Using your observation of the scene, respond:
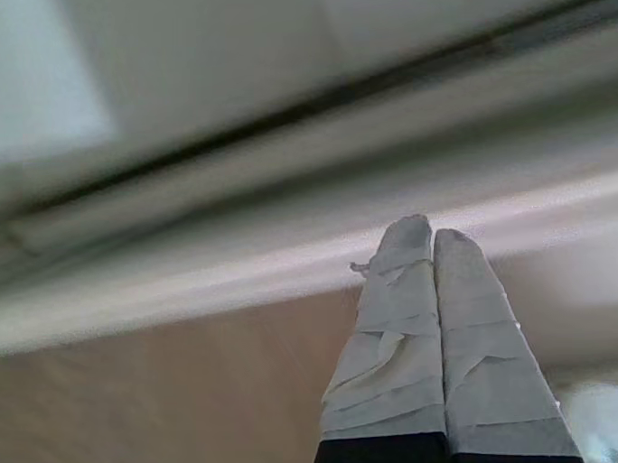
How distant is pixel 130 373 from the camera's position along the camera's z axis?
36.49 inches

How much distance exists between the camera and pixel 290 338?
132.3cm

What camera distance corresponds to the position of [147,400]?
940 millimetres

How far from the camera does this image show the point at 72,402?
83.3cm

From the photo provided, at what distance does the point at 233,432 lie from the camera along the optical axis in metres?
1.074

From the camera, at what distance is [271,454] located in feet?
3.770

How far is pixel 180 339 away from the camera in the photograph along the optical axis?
1036mm
